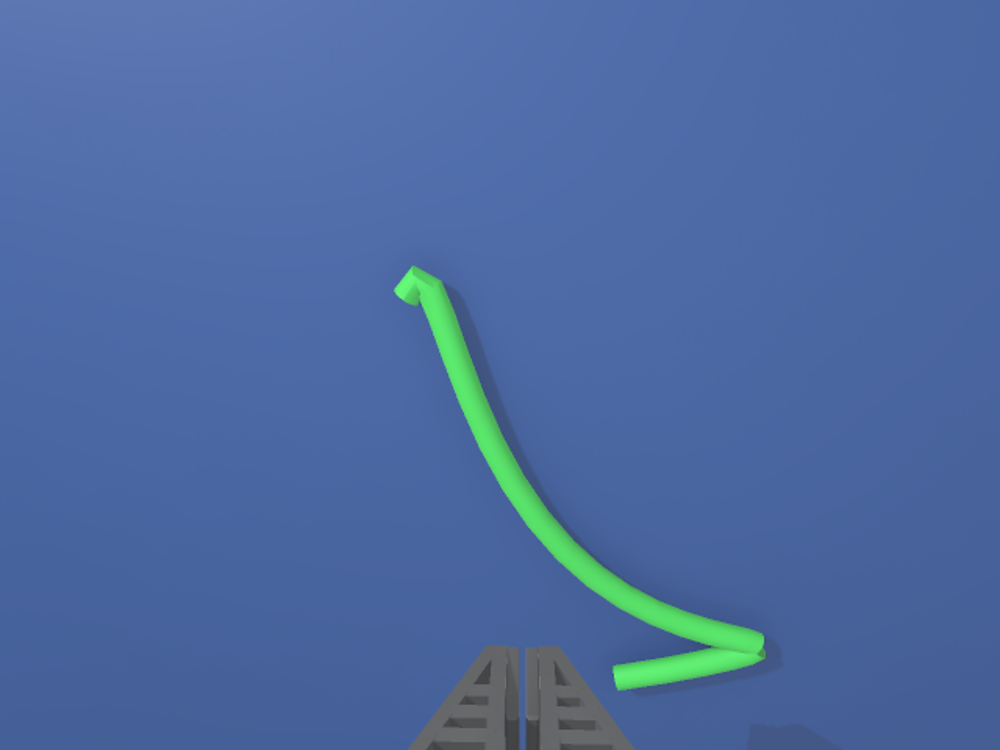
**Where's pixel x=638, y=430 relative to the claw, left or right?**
right

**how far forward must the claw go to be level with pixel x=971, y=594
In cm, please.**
4 cm

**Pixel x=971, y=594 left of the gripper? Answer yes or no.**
no

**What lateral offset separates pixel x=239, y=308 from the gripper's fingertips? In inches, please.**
left 3 in

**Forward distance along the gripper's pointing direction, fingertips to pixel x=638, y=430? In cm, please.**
5 cm

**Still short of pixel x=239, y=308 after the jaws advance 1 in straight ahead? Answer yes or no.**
yes

